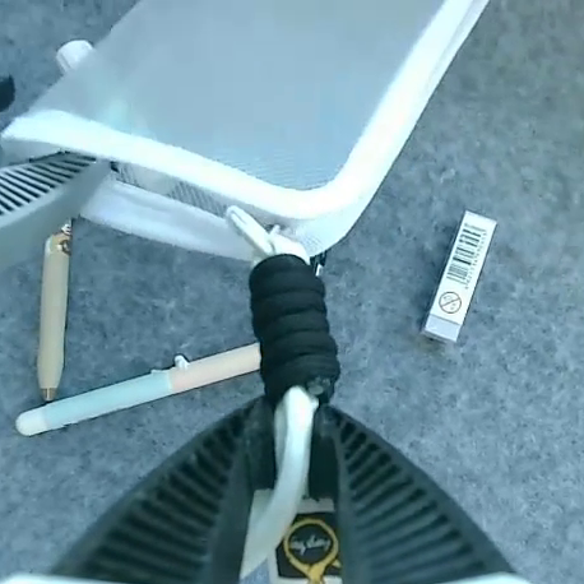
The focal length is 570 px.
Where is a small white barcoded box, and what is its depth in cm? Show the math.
Pixel: (458, 279)
Endpoints: (438, 338), (482, 215)
Size in pixels = √((482 − 438)² + (338 − 215)²) = 131 px
Physical size ≈ 6.1 cm
Depth = focal length × physical size ÷ size in pixels = 570 × 6.1 ÷ 131 = 26.5 cm
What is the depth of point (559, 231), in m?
0.284
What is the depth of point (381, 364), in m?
0.274
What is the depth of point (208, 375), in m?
0.263
